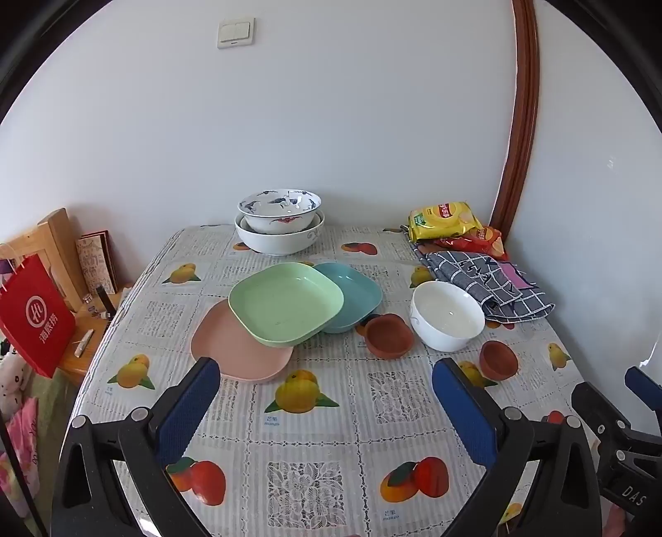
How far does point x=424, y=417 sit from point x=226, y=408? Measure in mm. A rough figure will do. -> It's about 240 millimetres.
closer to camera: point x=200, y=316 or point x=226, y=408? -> Point x=226, y=408 is closer to the camera.
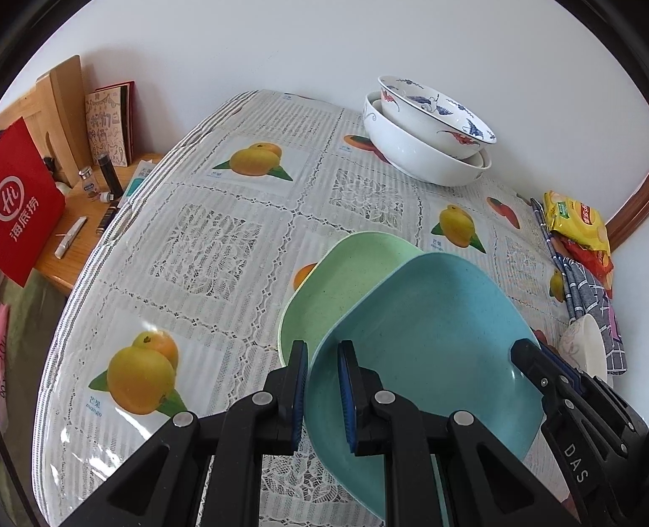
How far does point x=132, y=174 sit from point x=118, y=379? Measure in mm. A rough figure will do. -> It's about 521 millimetres.
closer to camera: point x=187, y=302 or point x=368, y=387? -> Point x=368, y=387 is closer to the camera.
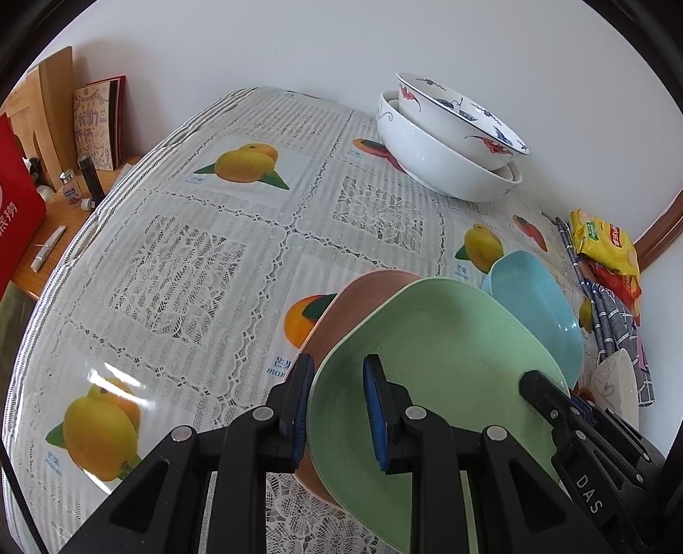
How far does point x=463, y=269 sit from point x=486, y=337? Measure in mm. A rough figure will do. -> It's about 92 millimetres.
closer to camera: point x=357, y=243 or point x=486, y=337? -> Point x=486, y=337 is closer to the camera.
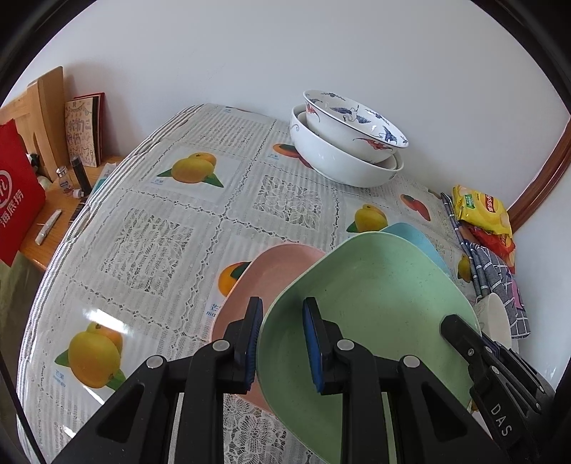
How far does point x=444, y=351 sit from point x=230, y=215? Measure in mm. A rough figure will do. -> It's about 236 millimetres.
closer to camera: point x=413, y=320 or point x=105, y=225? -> Point x=413, y=320 is closer to the camera.
